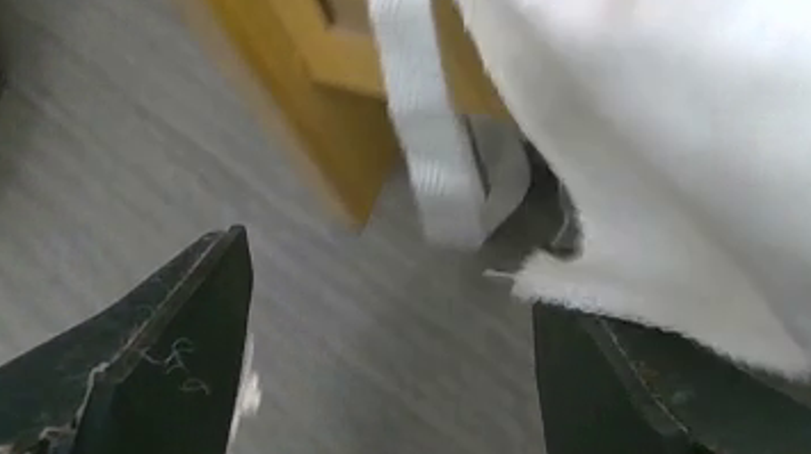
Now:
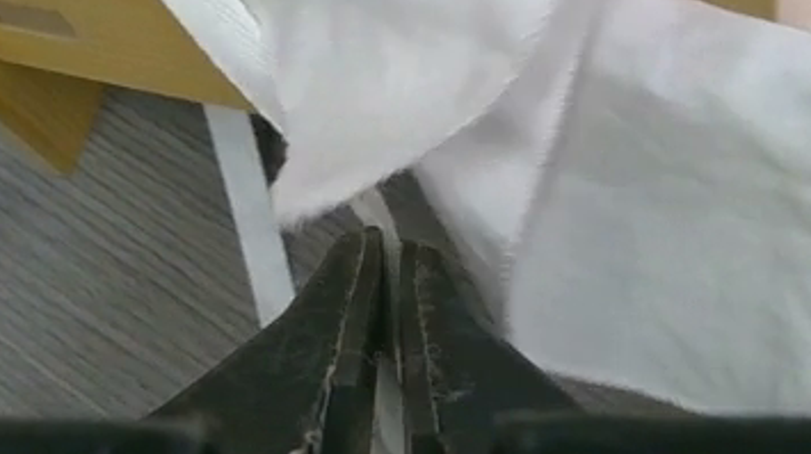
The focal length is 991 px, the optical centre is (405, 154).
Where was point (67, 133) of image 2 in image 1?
[368, 168]
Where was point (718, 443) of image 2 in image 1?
on the gripper
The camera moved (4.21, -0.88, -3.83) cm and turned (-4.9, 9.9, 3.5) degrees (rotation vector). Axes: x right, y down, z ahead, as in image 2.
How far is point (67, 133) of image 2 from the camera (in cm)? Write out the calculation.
Match in image 1: (368, 168)
Lens distortion: small
With the camera's turn undone = (368, 168) rotated by (4.9, -9.9, -3.5) degrees = (192, 90)
Parallax in x = 192 - 67 = 125 px
Pixels from centre = 192 - 405 = -213 px
Depth = (focal length × move right - pixels from centre × move ahead) / parallax = (991 × 4.21 - (-213) × (-3.83)) / 125 = (4172.11 - 815.79) / 125 = 3356.32 / 125 = 26.9 cm
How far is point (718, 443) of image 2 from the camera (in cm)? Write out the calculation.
Match in image 1: it moves with the camera, so can't triangulate
Depth ≈ 3.4 cm
